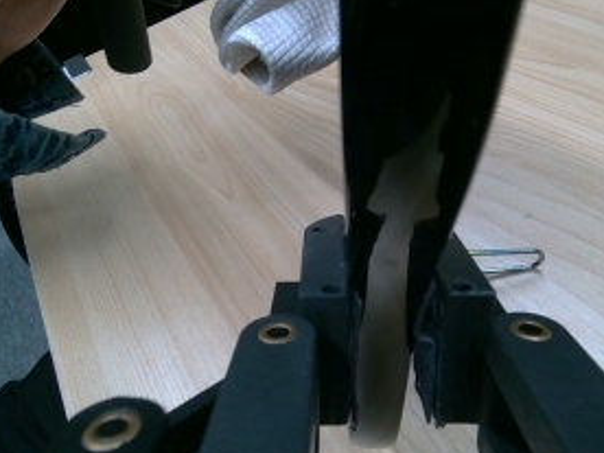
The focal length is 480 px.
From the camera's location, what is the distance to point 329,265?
86 millimetres

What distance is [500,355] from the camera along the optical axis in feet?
0.22

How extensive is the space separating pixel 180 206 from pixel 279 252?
83 mm

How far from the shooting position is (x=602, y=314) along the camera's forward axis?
18.9 cm

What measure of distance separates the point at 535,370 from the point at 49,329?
0.858 feet

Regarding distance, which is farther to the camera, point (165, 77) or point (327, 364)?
point (165, 77)

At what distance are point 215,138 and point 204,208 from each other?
0.07 m

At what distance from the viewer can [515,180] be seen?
249 mm

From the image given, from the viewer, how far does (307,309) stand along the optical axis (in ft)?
0.25

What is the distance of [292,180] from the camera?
0.966ft

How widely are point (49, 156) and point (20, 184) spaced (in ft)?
0.38

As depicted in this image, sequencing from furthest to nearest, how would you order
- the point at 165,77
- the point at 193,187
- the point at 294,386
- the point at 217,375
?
the point at 165,77, the point at 193,187, the point at 217,375, the point at 294,386

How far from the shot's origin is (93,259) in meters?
0.29

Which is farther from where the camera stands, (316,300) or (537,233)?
(537,233)

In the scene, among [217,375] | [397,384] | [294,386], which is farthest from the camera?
[217,375]

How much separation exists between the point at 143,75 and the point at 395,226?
432mm

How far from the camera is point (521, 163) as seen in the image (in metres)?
0.26

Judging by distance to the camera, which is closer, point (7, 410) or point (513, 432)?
point (513, 432)

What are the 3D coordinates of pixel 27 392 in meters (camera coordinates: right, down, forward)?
(-0.188, 0.114, 0.338)

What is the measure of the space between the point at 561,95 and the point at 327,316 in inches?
10.90

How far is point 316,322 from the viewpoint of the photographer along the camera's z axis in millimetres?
77

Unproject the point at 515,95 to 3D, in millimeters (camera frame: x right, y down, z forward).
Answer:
(137, -84, 295)

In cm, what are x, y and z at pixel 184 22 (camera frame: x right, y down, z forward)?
(-12.2, -21.3, 50.4)
